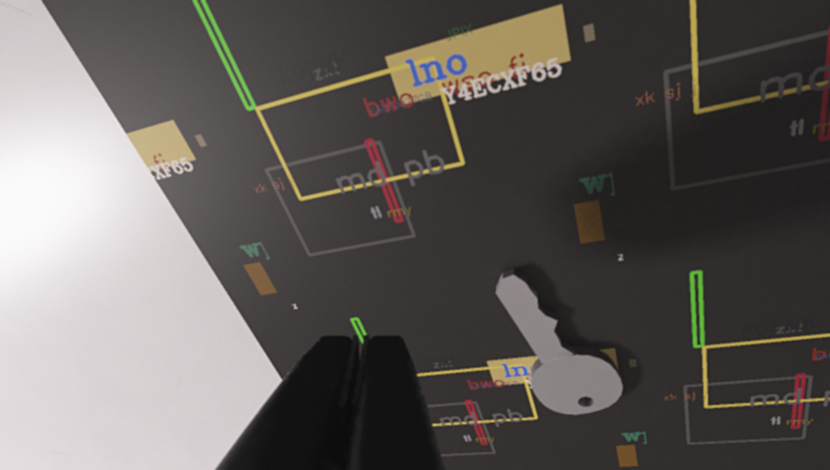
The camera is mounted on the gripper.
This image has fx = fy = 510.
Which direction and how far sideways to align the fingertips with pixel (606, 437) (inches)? 2.5 in right
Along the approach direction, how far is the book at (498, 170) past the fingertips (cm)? 1.7 cm
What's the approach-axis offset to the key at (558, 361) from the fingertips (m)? 0.021 m
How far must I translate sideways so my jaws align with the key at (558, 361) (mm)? 45 mm right
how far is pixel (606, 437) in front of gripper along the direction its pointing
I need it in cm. 2.9 cm
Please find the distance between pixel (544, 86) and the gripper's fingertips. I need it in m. 0.063 m
